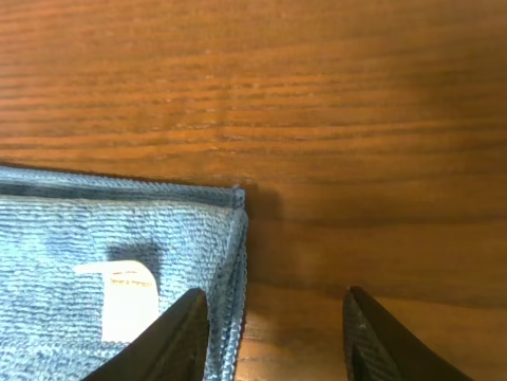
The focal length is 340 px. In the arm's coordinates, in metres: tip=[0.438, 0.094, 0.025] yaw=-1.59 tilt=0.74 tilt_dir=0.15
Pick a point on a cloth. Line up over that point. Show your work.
Cloth: pixel (31, 222)
Going straight down, the gripper lands at: (284, 310)
Gap right in the image ≈ -0.097 m
Gap up in the image ≈ 0.031 m
Image right, in the arm's axes = (cos(yaw), sin(yaw)) = (cos(-1.59), sin(-1.59)) = (-0.019, -1.000)
Image up, in the arm's axes = (-sin(yaw), cos(yaw)) = (1.000, -0.019)
Move = gap right * image right + gap up * image up = -0.097 * (-0.019, -1.000) + 0.031 * (1.000, -0.019) = (0.033, 0.096) m
Goal = tip + move = (0.438, 0.094) + (0.033, 0.096) = (0.471, 0.190) m
Distance to move = sqrt(0.033^2 + 0.096^2) = 0.102 m
Lined up to begin with (within 0.02 m)? 0.102 >= 0.02, so no
